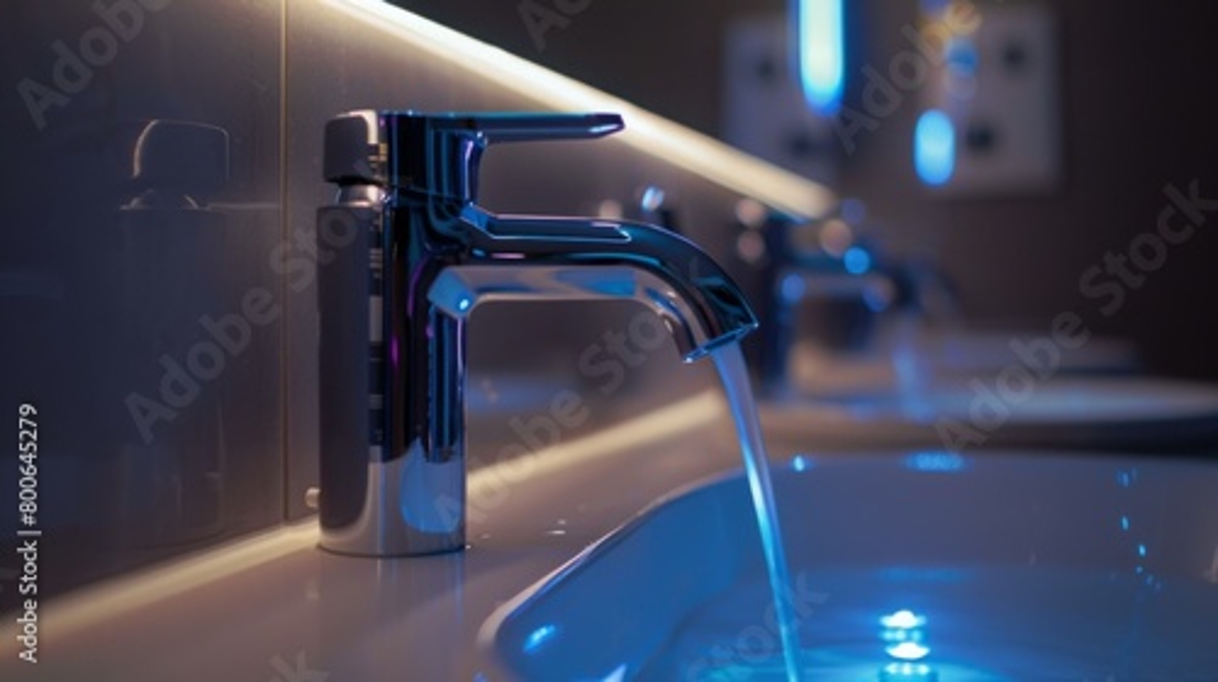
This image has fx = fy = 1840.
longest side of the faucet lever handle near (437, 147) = 9.7 cm.
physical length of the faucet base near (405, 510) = 5.3 cm.
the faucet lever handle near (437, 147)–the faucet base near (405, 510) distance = 12.2 cm.
